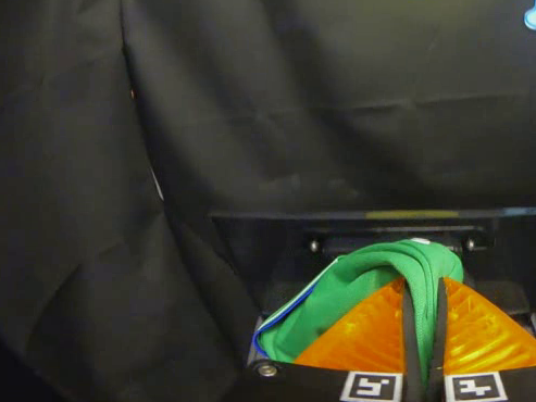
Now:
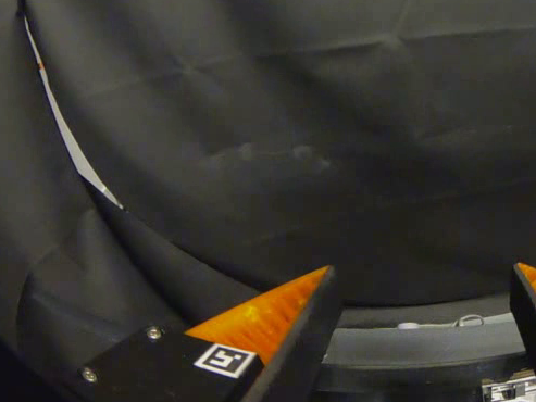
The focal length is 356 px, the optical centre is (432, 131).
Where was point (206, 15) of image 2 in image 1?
[277, 76]
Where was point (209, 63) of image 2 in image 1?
[276, 111]
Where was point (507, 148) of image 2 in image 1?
[491, 183]
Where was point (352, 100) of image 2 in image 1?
[378, 144]
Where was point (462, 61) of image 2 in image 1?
[456, 118]
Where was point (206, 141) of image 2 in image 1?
[265, 170]
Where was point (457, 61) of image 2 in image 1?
[453, 118]
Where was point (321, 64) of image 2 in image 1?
[358, 118]
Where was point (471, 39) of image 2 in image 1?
[463, 102]
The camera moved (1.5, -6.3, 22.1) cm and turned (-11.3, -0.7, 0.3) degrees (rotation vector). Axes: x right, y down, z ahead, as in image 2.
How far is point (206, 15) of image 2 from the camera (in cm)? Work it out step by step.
In image 1: (277, 76)
Lens distortion: too large to triangulate
Estimated depth ≈ 40.4 cm
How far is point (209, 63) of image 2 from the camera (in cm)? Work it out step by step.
In image 1: (276, 111)
Lens distortion: too large to triangulate
Estimated depth ≈ 44.2 cm
